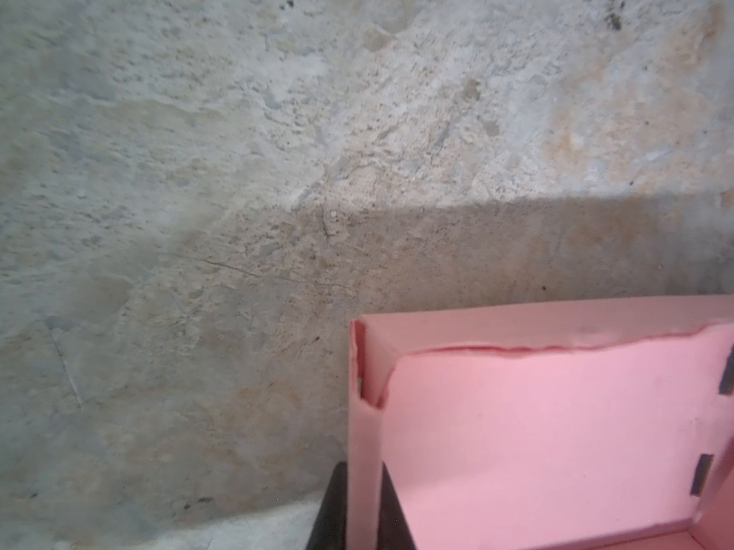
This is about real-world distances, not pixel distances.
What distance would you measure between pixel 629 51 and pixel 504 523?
17.1cm

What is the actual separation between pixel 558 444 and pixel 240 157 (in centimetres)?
14.4

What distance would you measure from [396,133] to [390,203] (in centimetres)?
2.1

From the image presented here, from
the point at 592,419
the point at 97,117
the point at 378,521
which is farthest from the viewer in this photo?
the point at 592,419

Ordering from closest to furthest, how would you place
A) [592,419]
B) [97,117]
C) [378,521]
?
[378,521] → [97,117] → [592,419]

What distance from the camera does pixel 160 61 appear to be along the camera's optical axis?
9.2 centimetres

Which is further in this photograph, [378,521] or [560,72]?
[560,72]

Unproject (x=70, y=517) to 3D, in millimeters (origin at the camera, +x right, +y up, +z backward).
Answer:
(-91, -69, -91)

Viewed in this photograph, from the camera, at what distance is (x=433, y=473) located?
0.107 metres

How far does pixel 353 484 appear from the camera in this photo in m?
0.076

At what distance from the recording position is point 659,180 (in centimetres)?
13.1

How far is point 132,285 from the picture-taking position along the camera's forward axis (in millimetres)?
92

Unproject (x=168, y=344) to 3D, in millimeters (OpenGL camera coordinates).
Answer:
(-61, -20, -95)

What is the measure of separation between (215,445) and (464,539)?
9.7 cm

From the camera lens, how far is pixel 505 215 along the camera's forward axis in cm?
11.7

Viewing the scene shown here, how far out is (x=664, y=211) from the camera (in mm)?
132

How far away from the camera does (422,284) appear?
112 mm

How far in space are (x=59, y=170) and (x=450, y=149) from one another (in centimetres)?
11.6

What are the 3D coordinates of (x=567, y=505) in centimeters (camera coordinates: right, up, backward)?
(8.0, -8.6, -12.4)

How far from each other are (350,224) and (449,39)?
6.5 cm

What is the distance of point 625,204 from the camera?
0.128 meters

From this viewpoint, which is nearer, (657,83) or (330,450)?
(330,450)

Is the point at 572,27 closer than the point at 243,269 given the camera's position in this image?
No
